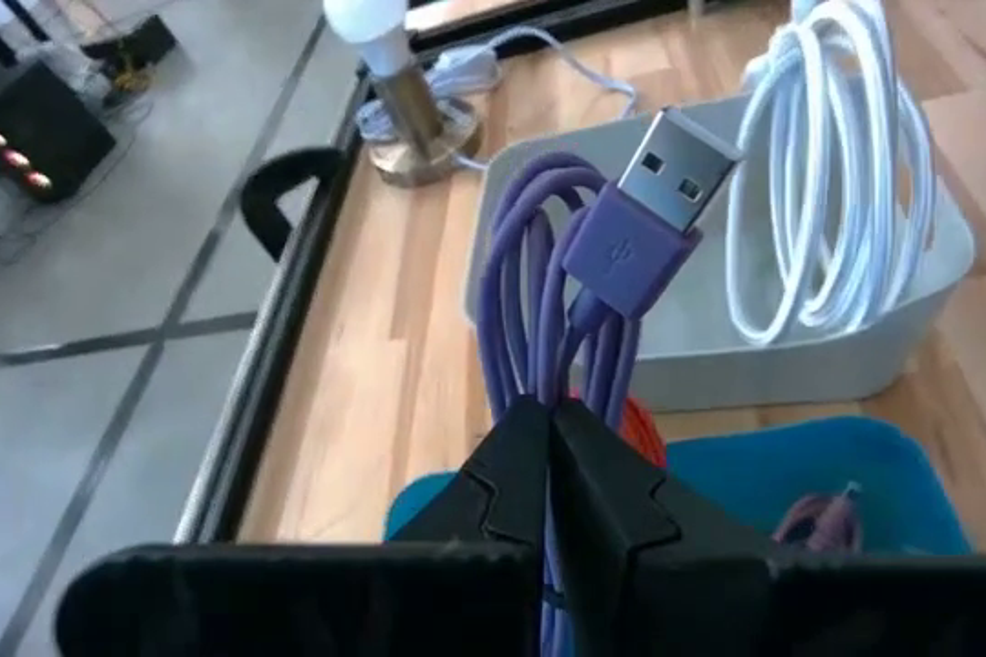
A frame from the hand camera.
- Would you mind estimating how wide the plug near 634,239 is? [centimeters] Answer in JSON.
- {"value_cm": 1.7}
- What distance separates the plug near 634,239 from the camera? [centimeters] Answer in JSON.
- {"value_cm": 9.7}
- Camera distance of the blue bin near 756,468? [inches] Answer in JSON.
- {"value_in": 8.4}
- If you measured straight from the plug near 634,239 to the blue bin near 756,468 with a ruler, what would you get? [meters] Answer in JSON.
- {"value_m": 0.150}
